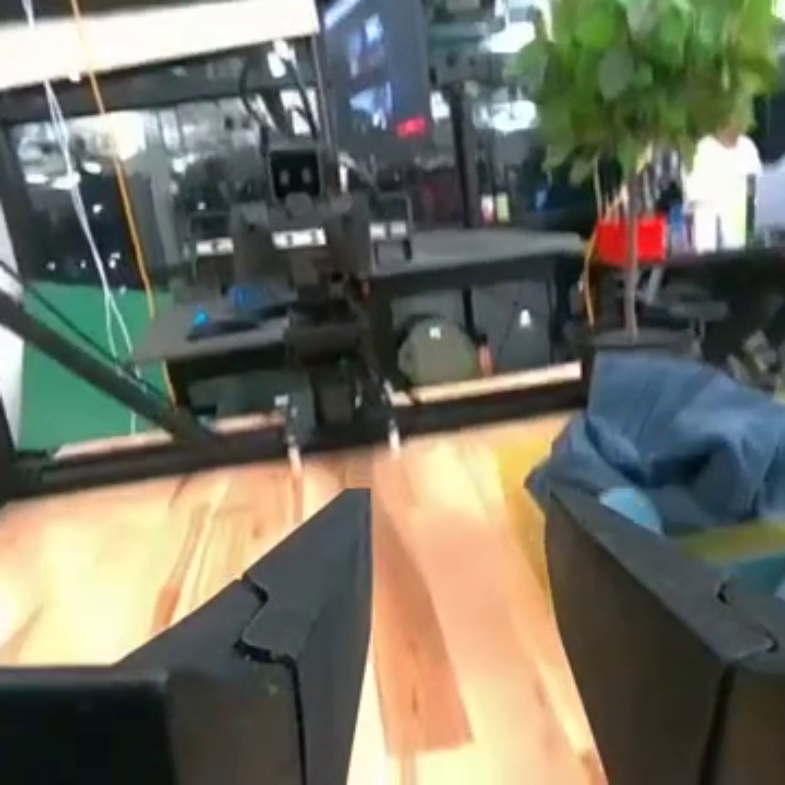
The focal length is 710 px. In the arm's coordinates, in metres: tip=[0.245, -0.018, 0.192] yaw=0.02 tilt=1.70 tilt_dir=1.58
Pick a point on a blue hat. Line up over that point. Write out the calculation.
Blue hat: at (685, 445)
Where the gripper would land: below the image
Gap right in the image ≈ 0.127 m
Gap up in the image ≈ 0.257 m
Image right, in the arm's axes = (cos(yaw), sin(yaw)) = (cos(0.02), sin(0.02)) = (1.000, 0.020)
Image up, in the arm's axes = (-sin(yaw), cos(yaw)) = (-0.020, 1.000)
Move = gap right × image right + gap up × image up = 0.127 × (1.000, 0.020) + 0.257 × (-0.020, 1.000) = (0.122, 0.260) m
Goal = tip + move = (0.245, -0.018) + (0.122, 0.260) = (0.367, 0.242) m
Distance to move = √(0.122² + 0.260²) = 0.287 m
Lined up to begin with (within 0.02 m)? 0.287 ≥ 0.02, so no
